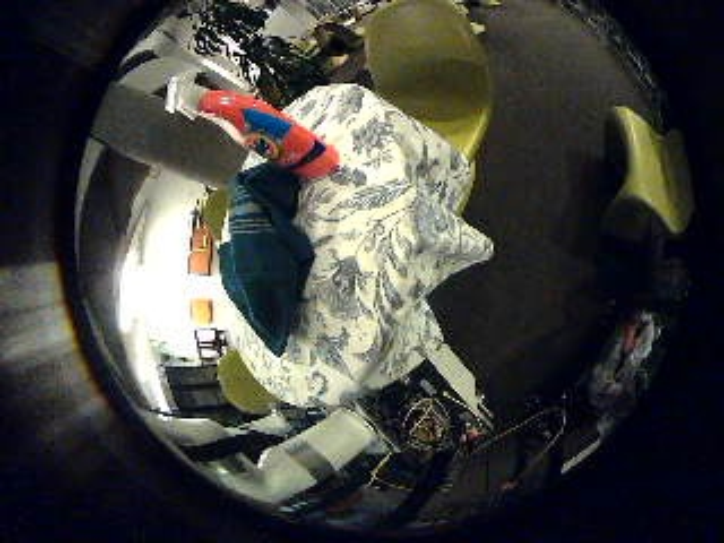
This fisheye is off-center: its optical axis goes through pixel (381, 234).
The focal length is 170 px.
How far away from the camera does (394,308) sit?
182mm

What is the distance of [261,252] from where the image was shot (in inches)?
7.49

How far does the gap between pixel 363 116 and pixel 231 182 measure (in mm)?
240

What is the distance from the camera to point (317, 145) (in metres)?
0.21

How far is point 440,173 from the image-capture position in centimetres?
37.6

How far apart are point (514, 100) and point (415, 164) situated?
122.4cm

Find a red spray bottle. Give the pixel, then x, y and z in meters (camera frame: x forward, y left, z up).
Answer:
[268, 136], at (0.166, 0.143, 0.109)

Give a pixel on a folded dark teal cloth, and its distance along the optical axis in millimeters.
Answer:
(256, 261), 185 millimeters

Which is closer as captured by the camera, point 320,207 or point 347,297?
point 347,297

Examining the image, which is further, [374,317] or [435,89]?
[435,89]

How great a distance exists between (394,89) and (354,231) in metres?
0.63

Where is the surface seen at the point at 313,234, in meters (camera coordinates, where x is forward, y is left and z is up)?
(0.259, 0.115, -0.012)

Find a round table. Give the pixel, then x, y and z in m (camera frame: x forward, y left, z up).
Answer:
[397,238], at (0.190, -0.012, -0.014)

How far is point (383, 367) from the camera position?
0.25 m

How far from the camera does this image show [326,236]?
0.24 meters

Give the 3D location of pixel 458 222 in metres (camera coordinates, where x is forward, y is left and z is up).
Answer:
(0.297, -0.131, 0.006)

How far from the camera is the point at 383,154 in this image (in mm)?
221

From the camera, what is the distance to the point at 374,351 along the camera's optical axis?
0.583ft

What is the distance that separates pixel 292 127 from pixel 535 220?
1.02 metres

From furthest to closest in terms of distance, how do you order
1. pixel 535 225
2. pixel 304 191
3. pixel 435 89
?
pixel 535 225 → pixel 435 89 → pixel 304 191
